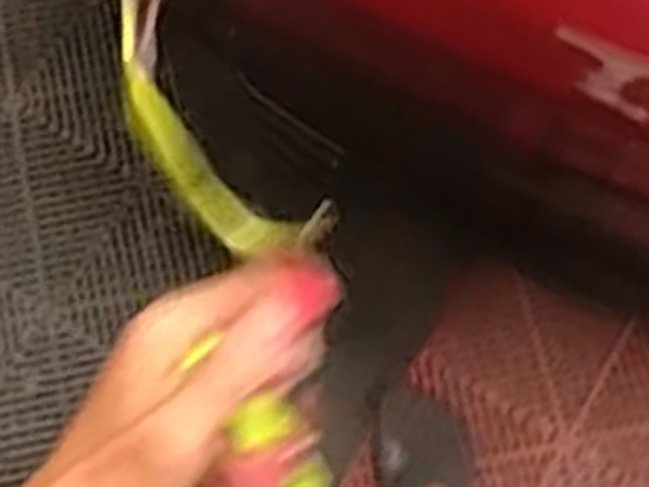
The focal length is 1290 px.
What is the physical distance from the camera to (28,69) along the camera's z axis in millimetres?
1608

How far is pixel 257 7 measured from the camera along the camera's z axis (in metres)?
1.216

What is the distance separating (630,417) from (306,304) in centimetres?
112.1

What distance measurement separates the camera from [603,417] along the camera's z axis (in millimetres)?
1549

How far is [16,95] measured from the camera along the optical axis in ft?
5.262

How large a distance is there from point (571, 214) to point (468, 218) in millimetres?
120

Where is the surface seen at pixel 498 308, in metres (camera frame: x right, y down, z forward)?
(0.206, 0.075, 1.551)

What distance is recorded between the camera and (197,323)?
0.542 meters

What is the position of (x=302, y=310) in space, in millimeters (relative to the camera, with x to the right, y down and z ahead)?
(-9, 25, 504)

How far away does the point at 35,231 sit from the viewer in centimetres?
158.1

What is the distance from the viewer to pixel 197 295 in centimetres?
54.6

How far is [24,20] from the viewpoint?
5.290ft

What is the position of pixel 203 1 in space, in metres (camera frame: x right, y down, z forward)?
(-0.114, -0.229, 1.201)

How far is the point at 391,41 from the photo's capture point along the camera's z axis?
48.99 inches
